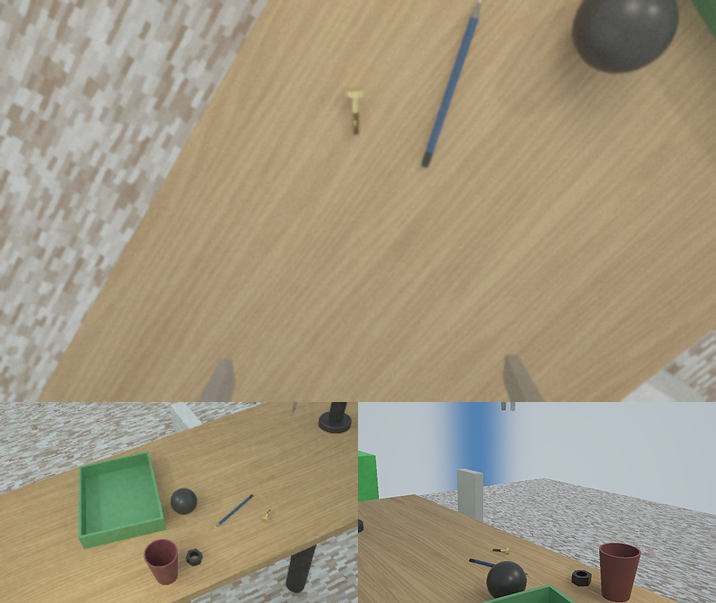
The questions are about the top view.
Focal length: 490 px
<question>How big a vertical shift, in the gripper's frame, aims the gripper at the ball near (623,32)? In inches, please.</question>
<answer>2.2 in up</answer>
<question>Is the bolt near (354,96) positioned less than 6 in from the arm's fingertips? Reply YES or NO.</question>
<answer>NO</answer>
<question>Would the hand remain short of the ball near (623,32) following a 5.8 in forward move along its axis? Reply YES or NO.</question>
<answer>YES</answer>
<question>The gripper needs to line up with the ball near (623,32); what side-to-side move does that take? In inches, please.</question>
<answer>6.7 in to the right</answer>
